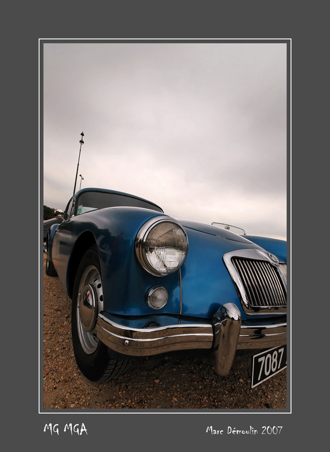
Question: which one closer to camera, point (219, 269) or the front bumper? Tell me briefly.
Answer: The front bumper is the nearer one.

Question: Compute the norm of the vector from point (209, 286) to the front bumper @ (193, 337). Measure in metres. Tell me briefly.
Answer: Around 0.247 m, point to point.

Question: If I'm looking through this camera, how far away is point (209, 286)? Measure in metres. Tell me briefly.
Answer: Point (209, 286) sits about 1.227 m away.

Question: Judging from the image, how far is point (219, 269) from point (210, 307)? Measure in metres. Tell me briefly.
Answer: It comes to 0.212 m.

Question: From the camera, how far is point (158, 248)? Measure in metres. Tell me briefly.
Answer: About 1.114 m.

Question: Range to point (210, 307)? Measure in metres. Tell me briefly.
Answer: It's roughly 1.175 m from the lens.

